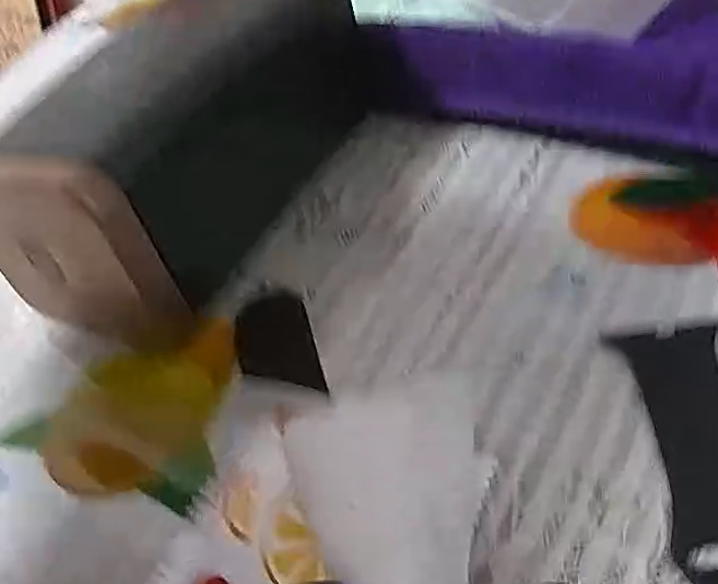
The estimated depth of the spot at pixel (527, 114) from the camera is 207 millimetres.
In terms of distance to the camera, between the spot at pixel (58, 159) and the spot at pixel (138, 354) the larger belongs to the spot at pixel (138, 354).
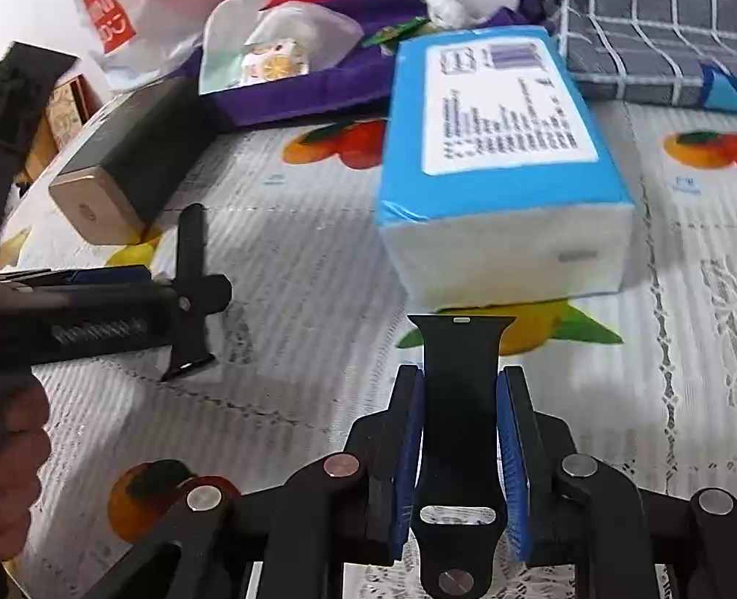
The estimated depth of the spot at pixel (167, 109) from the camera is 288 millimetres.
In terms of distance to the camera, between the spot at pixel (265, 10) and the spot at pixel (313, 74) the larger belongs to the spot at pixel (265, 10).
